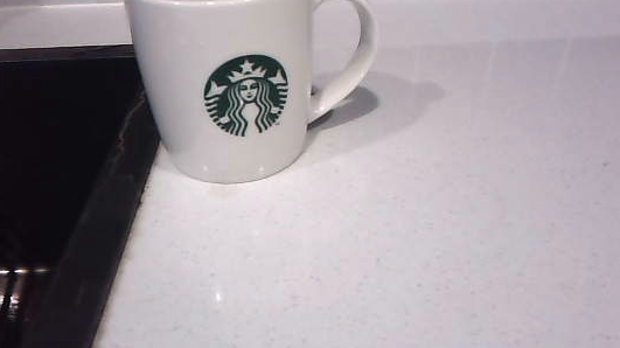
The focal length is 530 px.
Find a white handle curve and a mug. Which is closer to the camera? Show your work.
White handle curve: at (347, 81), depth ≈ 29.3 cm
Mug: at (220, 20), depth ≈ 20.9 cm
Compare the depths: 20.9 < 29.3
Closer to the camera: mug
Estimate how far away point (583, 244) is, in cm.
22.5
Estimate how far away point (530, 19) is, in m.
0.435
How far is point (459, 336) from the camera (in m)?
0.191
